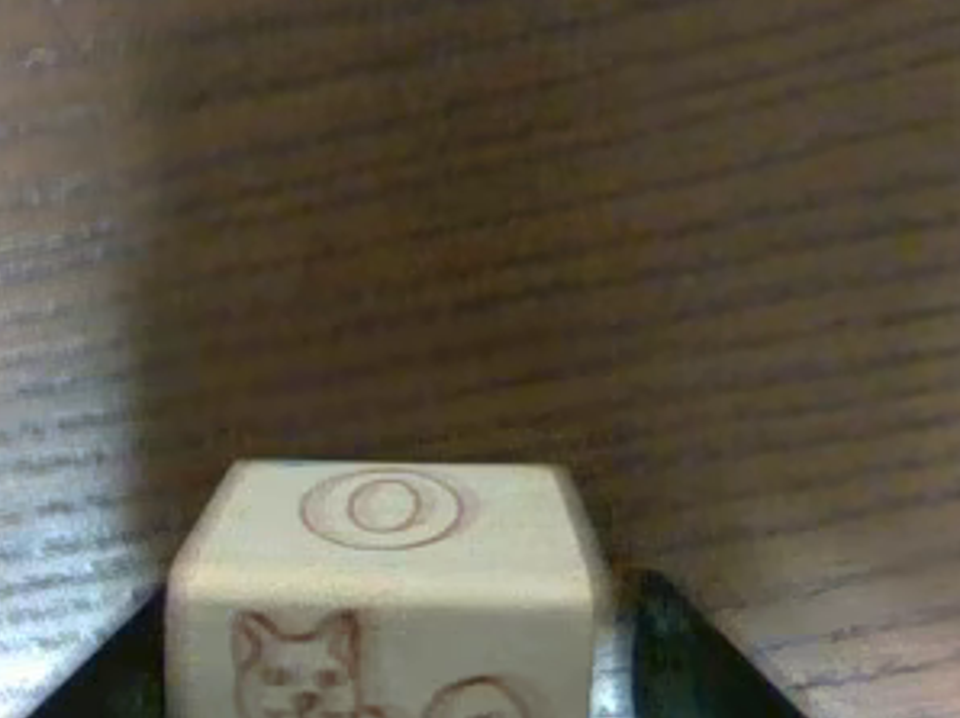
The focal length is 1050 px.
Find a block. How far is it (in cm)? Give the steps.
Pixel: (388, 587)
Endpoints: (169, 663), (591, 663)
Apparent size = 591 − 169 = 422 px
True size ≈ 3.0 cm
Distance from the camera = focal length × true size ÷ apparent size = 1050 × 3.0 ÷ 422 = 7.5 cm
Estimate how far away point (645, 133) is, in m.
0.10
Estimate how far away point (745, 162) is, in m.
0.10
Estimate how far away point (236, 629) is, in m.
0.07
